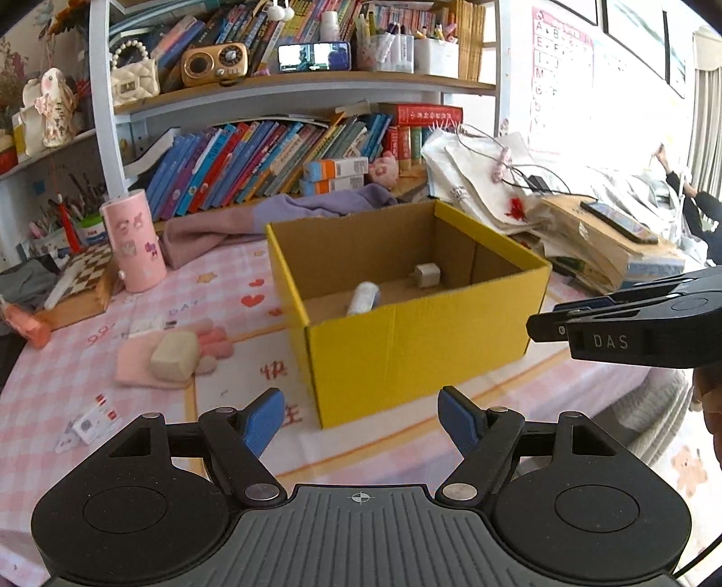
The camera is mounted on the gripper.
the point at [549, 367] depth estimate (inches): 13.3
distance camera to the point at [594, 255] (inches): 18.1
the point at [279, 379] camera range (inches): 13.2
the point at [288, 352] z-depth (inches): 14.5
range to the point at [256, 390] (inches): 12.7
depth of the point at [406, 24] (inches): 21.5
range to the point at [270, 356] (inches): 14.3
